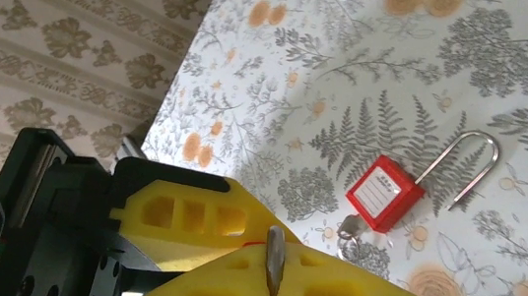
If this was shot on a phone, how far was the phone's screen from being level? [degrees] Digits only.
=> 49
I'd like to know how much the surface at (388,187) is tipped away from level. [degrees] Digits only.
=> 1
